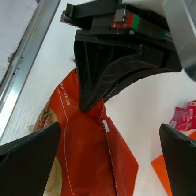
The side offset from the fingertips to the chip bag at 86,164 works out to 2.4cm to the left.
